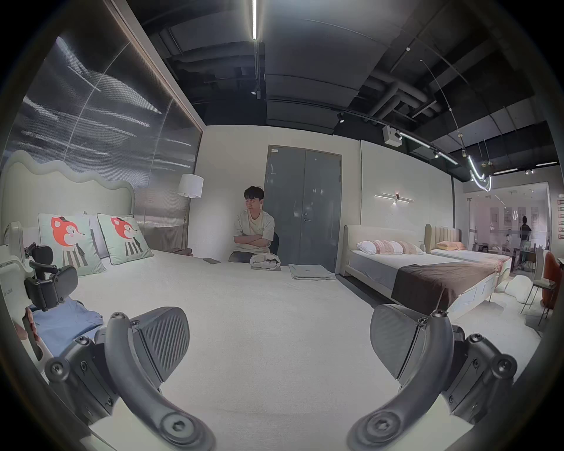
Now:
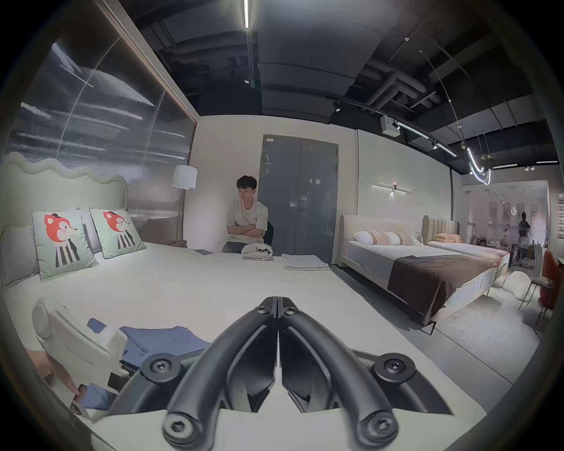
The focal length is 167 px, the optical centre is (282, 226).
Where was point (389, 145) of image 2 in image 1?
[391, 155]
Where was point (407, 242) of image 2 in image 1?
[410, 250]
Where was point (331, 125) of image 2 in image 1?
[334, 136]
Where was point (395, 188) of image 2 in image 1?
[397, 197]
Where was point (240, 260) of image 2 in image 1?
[248, 270]
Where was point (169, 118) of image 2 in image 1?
[176, 126]
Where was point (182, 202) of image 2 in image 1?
[188, 211]
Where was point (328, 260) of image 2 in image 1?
[332, 269]
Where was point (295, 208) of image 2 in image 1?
[299, 218]
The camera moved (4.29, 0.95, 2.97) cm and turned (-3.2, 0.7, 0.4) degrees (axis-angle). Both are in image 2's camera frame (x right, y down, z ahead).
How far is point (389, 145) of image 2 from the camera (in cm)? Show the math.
Same point in image 1: (391, 155)
Lens distortion: too large to triangulate
Depth by eye: about 294.5 cm
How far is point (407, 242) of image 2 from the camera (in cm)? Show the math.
Same point in image 1: (410, 250)
Lens distortion: too large to triangulate
Depth by eye: about 245.8 cm
